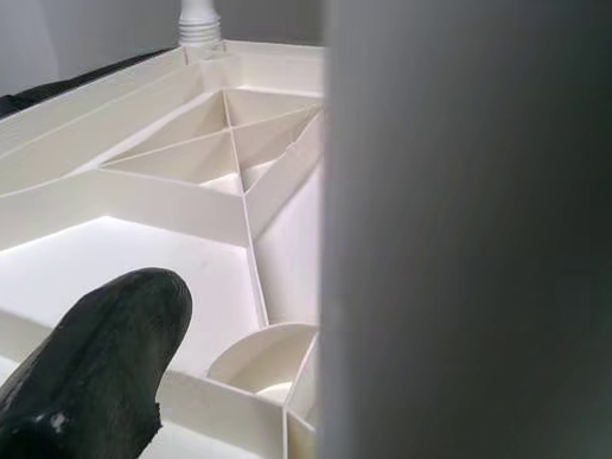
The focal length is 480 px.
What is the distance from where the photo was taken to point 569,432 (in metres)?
0.066

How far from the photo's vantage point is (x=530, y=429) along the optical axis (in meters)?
0.065

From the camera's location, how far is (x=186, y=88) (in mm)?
391

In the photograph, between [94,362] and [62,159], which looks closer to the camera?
[94,362]

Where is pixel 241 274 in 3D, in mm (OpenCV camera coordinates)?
(-29, 20, 212)

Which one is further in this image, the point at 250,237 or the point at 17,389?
the point at 250,237

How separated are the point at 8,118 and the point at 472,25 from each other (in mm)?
324

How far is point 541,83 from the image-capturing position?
0.061 m

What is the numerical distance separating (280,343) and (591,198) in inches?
4.67

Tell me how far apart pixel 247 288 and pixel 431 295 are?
0.477 ft

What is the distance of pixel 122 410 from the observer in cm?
6.6

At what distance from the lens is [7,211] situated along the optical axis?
0.745 feet

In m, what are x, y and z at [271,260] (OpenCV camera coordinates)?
(-0.017, 0.014, 0.223)

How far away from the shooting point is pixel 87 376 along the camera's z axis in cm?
6.1

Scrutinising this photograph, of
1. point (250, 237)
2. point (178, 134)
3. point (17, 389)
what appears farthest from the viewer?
point (178, 134)

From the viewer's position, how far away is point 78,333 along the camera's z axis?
0.229 ft

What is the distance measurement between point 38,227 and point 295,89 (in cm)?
22.8

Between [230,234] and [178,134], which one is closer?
[230,234]

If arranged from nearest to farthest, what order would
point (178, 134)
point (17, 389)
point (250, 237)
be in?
point (17, 389), point (250, 237), point (178, 134)

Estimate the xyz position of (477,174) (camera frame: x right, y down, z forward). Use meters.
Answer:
(0.025, -0.008, 0.070)

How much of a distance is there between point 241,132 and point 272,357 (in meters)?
0.181

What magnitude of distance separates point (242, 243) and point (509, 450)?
6.92 inches

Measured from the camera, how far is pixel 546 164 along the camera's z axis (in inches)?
2.44
